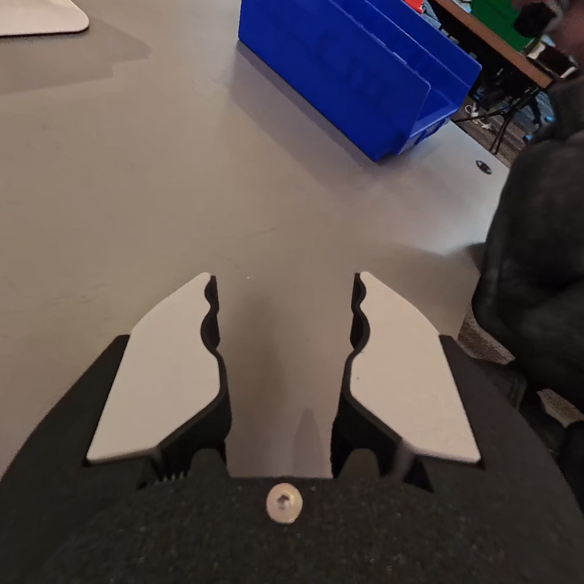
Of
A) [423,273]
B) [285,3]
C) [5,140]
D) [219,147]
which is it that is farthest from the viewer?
[285,3]

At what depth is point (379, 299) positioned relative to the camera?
0.11 m

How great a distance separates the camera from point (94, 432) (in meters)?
0.06

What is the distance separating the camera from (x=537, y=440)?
0.06 m

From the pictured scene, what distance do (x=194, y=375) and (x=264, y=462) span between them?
129mm

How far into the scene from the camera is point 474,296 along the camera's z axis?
360 millimetres

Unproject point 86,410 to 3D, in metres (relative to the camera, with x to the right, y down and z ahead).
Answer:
(-0.047, 0.027, 0.067)

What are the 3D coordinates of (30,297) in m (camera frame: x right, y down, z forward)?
(-0.153, 0.003, 0.173)

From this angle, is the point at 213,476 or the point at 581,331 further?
the point at 581,331

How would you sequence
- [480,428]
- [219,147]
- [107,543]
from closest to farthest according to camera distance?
[107,543] → [480,428] → [219,147]

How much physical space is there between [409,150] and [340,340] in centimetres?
35.7

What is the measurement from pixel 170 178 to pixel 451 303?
0.30 m

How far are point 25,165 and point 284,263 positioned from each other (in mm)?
201

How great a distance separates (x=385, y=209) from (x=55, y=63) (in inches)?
13.90

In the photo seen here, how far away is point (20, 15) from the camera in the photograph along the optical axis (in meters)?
0.28

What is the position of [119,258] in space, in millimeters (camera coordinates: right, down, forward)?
(-119, -23, 204)

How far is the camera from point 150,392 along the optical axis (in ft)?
0.23

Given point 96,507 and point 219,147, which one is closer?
point 96,507

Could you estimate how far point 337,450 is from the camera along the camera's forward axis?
19.5 cm

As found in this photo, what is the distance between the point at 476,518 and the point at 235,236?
0.763 feet

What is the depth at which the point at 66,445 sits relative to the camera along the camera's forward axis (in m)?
0.06

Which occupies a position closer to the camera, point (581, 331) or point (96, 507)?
point (96, 507)

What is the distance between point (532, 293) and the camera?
332 millimetres
